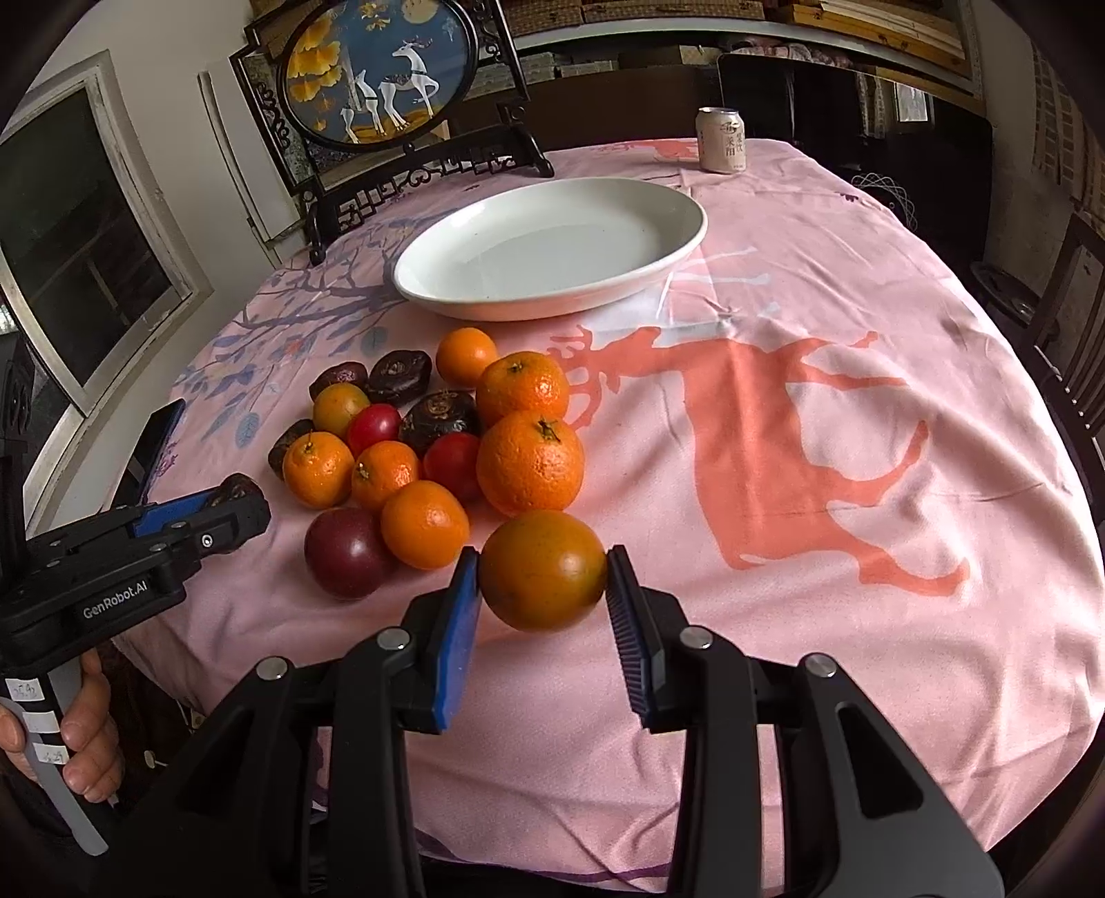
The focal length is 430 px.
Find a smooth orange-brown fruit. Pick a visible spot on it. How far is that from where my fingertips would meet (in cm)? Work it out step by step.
Where the fingertips would meet: pixel (550, 569), depth ≈ 12.9 cm
Smooth orange-brown fruit: pixel (544, 570), depth ≈ 10.3 cm
Forward = object depth − fingertip depth = 10.3 − 12.9 = -2.6 cm
Right of the fingertips ≈ -0.2 cm
Down from the fingertips ≈ -0.7 cm
Distance = √(forward² + right² + down²) = √((-2.6)² + (-0.2)² + (-0.7)²) = 2.7 cm
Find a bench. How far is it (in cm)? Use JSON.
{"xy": [829, 553], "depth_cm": 13.5}
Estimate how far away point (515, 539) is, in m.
0.109
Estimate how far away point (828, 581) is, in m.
0.127
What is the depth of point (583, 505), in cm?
18.0
